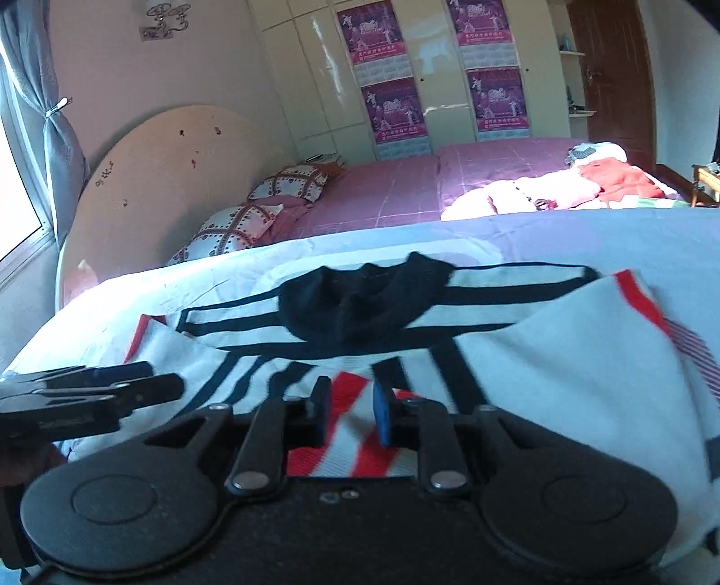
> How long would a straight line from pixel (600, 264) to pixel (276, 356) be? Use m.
0.276m.
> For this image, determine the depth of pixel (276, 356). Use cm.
24.9cm.
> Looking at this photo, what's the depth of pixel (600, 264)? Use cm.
22.4cm.
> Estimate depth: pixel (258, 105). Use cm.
185.7cm.
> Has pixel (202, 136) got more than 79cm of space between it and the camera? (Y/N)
Y.
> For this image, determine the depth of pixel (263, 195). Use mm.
1649mm.
